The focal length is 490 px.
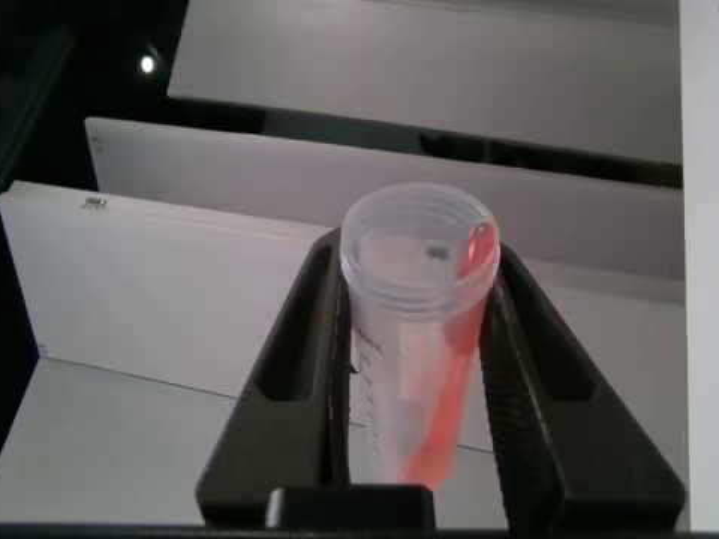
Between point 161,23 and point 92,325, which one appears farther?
point 161,23

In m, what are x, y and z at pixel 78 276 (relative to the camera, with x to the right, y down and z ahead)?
(-0.601, 0.014, 1.038)

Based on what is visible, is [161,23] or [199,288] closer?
[199,288]

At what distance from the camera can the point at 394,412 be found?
4.96 inches

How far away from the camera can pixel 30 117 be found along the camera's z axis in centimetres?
280.4

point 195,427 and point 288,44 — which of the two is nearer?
point 195,427

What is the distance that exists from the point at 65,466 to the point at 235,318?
54.2cm

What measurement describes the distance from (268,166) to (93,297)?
47.9cm

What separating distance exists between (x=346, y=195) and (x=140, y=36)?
2.510 meters

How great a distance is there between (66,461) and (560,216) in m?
1.218

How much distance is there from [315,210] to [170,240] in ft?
1.121

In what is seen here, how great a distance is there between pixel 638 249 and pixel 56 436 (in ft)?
4.460

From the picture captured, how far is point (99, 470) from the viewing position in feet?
3.520

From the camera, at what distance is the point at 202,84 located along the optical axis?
1537 millimetres

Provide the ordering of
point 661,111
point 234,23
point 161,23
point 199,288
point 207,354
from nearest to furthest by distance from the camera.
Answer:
point 199,288 → point 207,354 → point 661,111 → point 234,23 → point 161,23

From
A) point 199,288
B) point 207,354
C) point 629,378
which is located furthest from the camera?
point 207,354

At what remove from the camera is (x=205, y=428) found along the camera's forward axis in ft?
3.524

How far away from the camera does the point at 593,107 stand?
1.398m

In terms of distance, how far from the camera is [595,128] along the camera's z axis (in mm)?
1393

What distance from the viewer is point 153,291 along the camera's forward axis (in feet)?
3.314

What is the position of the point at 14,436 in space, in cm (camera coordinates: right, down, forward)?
(-80.1, 38.8, 112.3)

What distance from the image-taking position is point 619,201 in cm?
98.6

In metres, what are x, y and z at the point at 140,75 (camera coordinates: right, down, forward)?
(-1.310, -1.159, 2.885)
